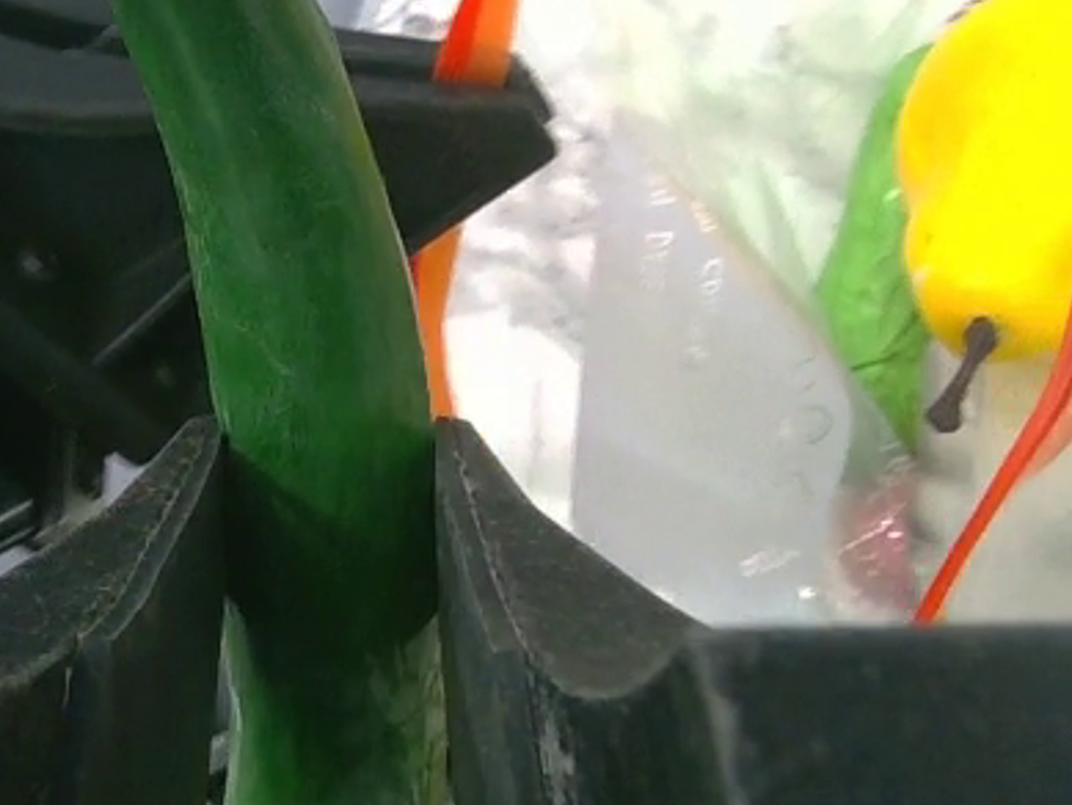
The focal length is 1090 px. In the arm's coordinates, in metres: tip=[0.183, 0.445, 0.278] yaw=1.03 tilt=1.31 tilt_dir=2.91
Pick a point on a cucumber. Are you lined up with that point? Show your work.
Cucumber: at (293, 238)
Where the gripper would land, going straight down: (1032, 537)
Gap right in the image ≈ 0.023 m (as if seen from straight overhead; perspective puts the point's pixel left of the landing spot)
Gap up in the image ≈ 0.018 m
Image right, in the arm's axes = (cos(yaw), sin(yaw)) = (cos(1.03), sin(1.03)) = (0.515, 0.857)
Image up, in the arm's axes = (-sin(yaw), cos(yaw)) = (-0.857, 0.515)
Move = gap right × image right + gap up × image up = 0.023 × (0.515, 0.857) + 0.018 × (-0.857, 0.515) = (-0.004, 0.029) m
Target = tip + move = (0.183, 0.445) + (-0.004, 0.029) = (0.179, 0.474) m
Distance to move = √((-0.004)² + 0.029²) = 0.029 m
Lined up (within 0.02 m)? 0.029 ≥ 0.02, so no
